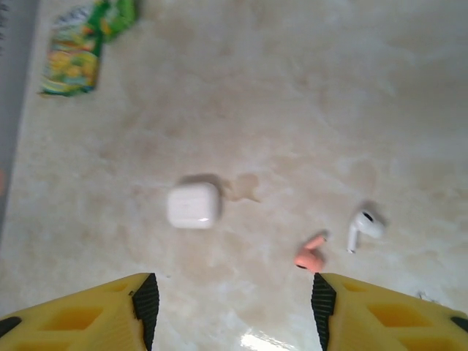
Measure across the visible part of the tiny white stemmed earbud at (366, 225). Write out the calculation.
True size ≈ 2.6 cm
Edges: (348, 236), (380, 218)
Size in pixels = √((380 - 348)² + (236 - 218)²) = 37 px
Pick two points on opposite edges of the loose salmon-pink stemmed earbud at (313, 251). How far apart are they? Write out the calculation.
True size ≈ 3.1 cm
Edges: (306, 269), (322, 233)
Size in pixels = √((322 - 306)² + (269 - 233)²) = 39 px
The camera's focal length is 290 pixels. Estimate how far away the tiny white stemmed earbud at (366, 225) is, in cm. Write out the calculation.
Distance = focal length · true size / size in pixels = 290 · 2.6 / 37 = 20.4 cm
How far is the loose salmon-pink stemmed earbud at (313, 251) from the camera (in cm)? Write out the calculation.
Distance = focal length · true size / size in pixels = 290 · 3.1 / 39 = 23.1 cm
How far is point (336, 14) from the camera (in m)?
0.242
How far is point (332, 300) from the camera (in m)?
0.077
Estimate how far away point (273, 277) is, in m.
0.244
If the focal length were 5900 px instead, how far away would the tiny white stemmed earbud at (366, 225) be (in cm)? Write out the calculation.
Distance = focal length · true size / size in pixels = 5900 · 2.6 / 37 = 414.6 cm
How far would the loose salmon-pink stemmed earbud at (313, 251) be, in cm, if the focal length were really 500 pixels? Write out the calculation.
Distance = focal length · true size / size in pixels = 500 · 3.1 / 39 = 39.7 cm
